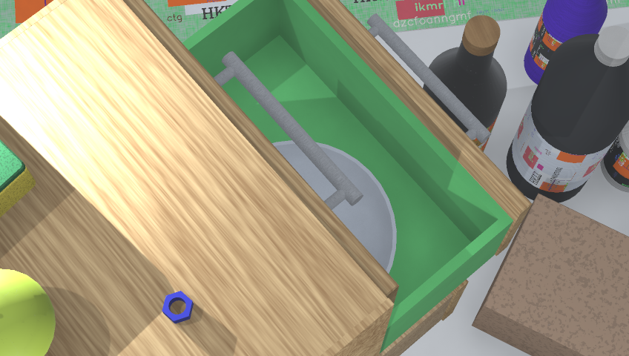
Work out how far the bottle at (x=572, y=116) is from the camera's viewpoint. 109.2 cm
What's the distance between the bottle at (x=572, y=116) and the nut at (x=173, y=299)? 48.8 cm
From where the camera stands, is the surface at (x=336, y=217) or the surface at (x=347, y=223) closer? The surface at (x=336, y=217)
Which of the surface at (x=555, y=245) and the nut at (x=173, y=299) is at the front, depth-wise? The nut at (x=173, y=299)
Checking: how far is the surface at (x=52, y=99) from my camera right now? 78.2 cm
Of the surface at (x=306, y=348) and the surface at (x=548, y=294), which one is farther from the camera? The surface at (x=548, y=294)
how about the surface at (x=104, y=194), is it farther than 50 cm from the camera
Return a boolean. True
